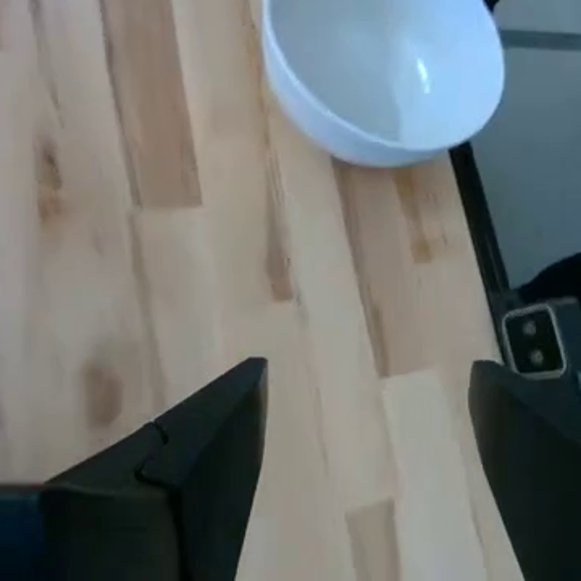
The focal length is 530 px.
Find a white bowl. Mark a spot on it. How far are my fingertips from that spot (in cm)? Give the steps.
Where the fingertips would meet: at (379, 386), depth ~ 11.0 cm
White bowl: at (383, 65), depth ~ 35.0 cm
Forward = object depth - fingertip depth = 35.0 - 11.0 = 24.0 cm
Right of the fingertips ~ 2.5 cm
Down from the fingertips ~ -17.3 cm
Straight-line distance = sqrt(forward**2 + right**2 + down**2) = sqrt(24.0**2 + 2.5**2 + (-17.3)**2) = 29.7 cm
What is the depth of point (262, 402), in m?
0.101
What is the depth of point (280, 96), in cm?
29.6
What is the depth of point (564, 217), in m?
1.514
